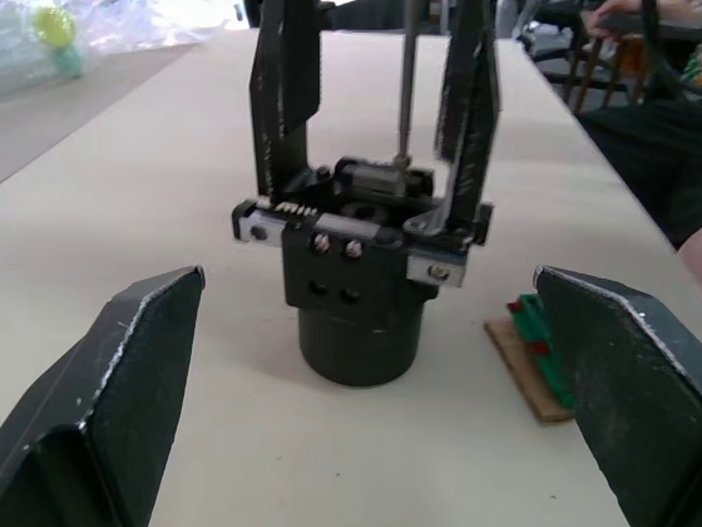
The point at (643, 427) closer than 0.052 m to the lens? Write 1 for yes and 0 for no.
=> 0
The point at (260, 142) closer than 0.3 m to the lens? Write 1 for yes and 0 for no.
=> 1
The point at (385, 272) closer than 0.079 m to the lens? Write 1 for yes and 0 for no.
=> 0
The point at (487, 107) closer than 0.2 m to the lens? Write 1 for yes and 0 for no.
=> 1
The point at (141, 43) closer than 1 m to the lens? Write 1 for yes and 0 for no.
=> 1
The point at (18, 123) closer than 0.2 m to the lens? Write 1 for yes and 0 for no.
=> 0
